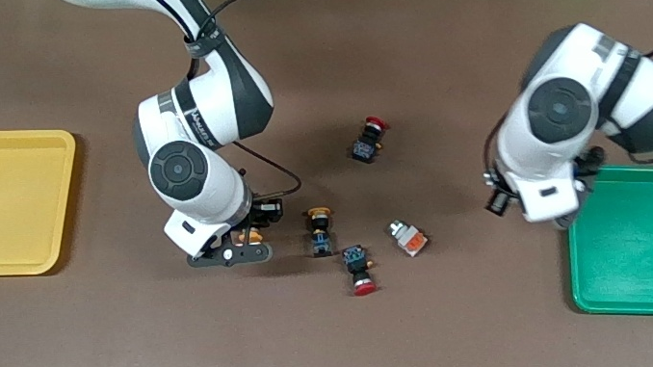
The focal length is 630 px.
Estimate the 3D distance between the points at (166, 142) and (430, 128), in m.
0.541
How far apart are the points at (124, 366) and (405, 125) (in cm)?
62.9
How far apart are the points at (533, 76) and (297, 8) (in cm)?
67.4
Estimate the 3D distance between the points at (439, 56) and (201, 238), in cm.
58.8
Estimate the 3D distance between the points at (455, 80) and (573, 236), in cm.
35.8
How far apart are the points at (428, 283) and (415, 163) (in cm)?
21.9
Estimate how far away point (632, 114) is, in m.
0.682
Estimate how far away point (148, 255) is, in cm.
108.4
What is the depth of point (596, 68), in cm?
67.8
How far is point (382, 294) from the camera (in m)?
1.054
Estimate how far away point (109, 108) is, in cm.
118.6
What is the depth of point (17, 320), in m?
1.047
